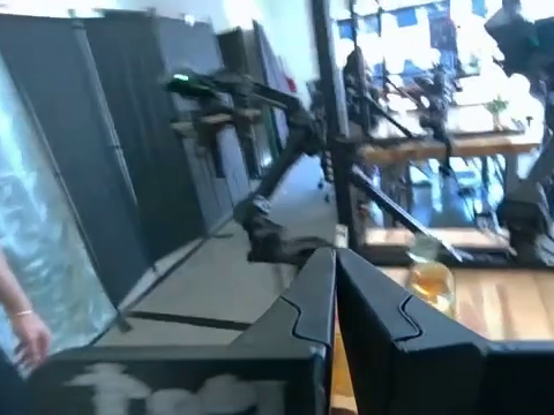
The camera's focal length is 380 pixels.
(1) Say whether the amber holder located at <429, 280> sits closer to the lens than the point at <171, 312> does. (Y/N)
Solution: Y
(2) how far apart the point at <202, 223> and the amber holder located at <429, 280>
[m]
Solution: about 3.16m
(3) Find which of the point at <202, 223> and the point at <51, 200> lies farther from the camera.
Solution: the point at <202, 223>
